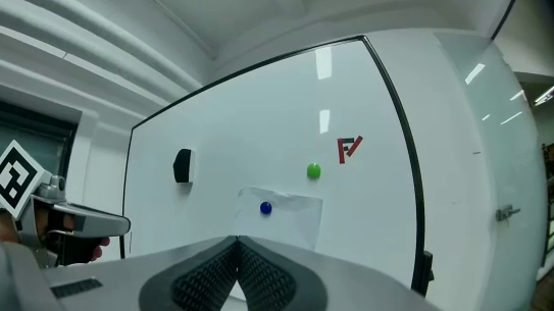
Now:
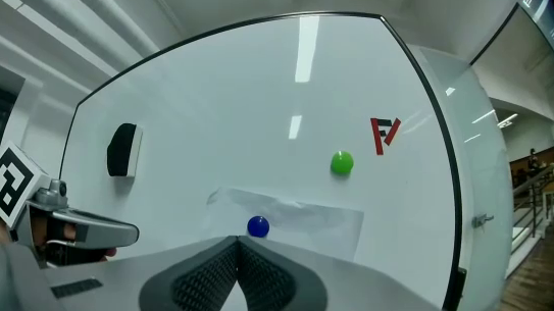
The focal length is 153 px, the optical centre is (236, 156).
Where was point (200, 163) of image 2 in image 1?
[233, 173]
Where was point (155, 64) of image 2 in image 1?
[196, 102]
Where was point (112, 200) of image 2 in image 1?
[177, 197]
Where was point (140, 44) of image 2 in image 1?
[176, 76]
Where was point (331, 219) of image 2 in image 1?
[307, 204]
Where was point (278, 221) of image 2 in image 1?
[276, 205]
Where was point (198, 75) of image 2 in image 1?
[227, 114]
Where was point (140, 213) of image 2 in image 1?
[197, 204]
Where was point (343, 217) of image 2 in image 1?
[314, 203]
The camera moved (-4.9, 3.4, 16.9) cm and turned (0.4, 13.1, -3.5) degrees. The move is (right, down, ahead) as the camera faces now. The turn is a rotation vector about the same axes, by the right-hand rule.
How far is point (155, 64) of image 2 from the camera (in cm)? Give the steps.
In image 1: (196, 102)
Lens distortion: too large to triangulate
Depth by eye: about 36.5 cm
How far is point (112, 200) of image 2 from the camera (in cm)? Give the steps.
In image 1: (177, 197)
Lens distortion: too large to triangulate
Depth by eye: about 29.3 cm
